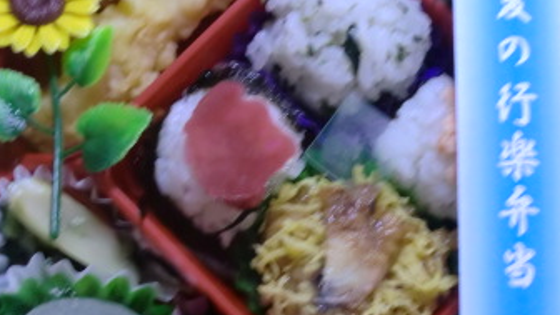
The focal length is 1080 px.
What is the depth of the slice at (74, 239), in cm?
32.4
